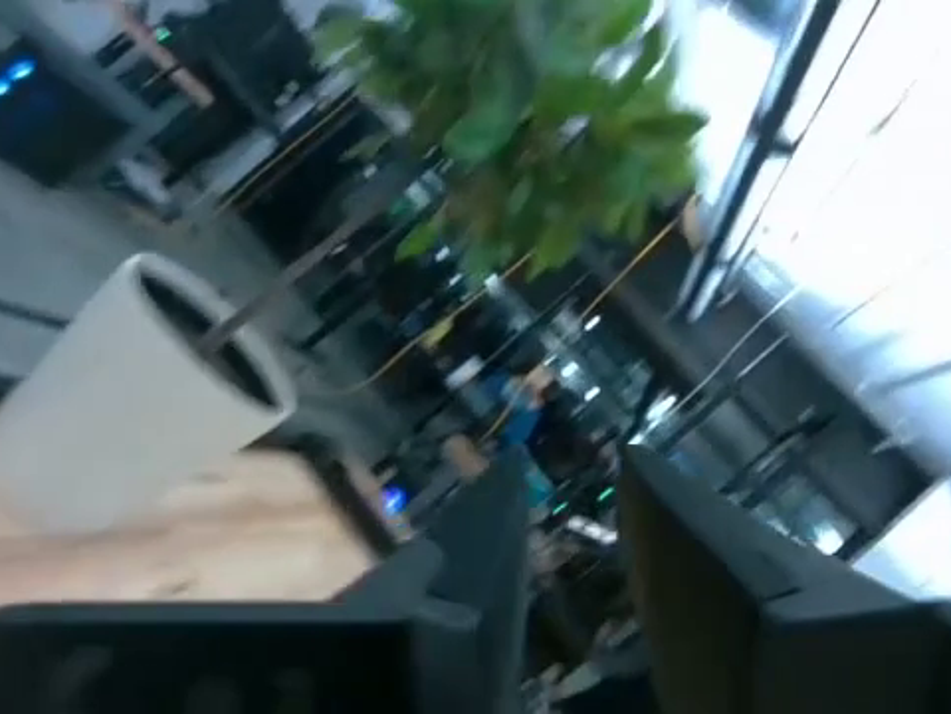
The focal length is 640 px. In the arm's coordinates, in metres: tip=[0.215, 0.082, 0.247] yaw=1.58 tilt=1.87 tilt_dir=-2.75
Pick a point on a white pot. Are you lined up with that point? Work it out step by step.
White pot: pixel (123, 415)
Spot straight below the gripper: below the image
Gap right in the image ≈ -0.162 m
Gap up in the image ≈ 0.241 m
Image right, in the arm's axes = (cos(yaw), sin(yaw)) = (cos(1.58), sin(1.58)) = (-0.009, 1.000)
Image up, in the arm's axes = (-sin(yaw), cos(yaw)) = (-1.000, -0.009)
Move = gap right * image right + gap up * image up = -0.162 * (-0.009, 1.000) + 0.241 * (-1.000, -0.009) = (-0.240, -0.164) m
Goal = tip + move = (0.215, 0.082) + (-0.240, -0.164) = (-0.025, -0.082) m
Length of the move = sqrt((-0.240)^2 + (-0.164)^2) = 0.291 m
Lined up (within 0.02 m)? 0.291 >= 0.02, so no
